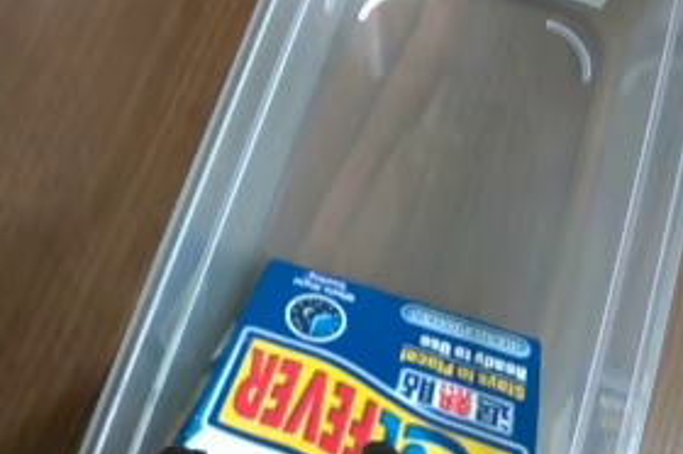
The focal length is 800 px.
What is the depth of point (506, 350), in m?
0.273
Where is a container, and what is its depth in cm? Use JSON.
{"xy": [452, 152], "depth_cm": 32.8}
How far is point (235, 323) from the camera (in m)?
0.300
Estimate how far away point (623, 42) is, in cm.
32.6
